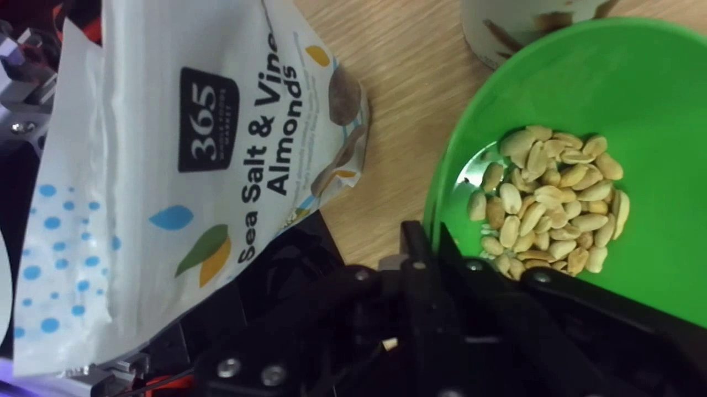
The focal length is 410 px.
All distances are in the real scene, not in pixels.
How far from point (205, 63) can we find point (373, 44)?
5.66 inches

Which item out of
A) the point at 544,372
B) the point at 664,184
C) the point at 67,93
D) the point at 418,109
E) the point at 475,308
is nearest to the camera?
the point at 544,372

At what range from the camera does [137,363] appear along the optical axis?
24.9 cm

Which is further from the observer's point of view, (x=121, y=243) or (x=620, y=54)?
(x=620, y=54)

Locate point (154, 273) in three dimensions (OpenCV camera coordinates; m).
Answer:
(-0.060, 0.022, 0.122)

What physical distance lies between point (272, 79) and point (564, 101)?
0.444ft

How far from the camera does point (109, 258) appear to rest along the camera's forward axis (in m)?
0.118

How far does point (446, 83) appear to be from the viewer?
236 millimetres

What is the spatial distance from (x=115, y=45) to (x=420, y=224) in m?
0.117

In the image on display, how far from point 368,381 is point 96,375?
0.714ft

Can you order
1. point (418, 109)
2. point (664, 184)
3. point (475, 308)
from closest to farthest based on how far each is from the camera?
point (475, 308), point (664, 184), point (418, 109)

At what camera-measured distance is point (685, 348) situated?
9.2cm

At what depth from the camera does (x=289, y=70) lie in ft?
0.523

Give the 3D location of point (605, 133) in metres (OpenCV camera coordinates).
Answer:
(0.127, -0.034, 0.205)

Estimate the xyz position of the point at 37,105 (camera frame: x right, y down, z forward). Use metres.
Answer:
(-0.191, -0.057, 0.245)

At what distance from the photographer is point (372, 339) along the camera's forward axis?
12.4 centimetres

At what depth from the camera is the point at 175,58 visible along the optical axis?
0.377 ft

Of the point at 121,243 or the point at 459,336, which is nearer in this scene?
the point at 459,336

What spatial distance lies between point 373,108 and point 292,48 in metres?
0.097

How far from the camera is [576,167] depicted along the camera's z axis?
0.695 feet

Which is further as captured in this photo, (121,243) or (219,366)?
(121,243)

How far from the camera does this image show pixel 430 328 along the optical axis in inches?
3.58

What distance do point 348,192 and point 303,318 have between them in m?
0.166
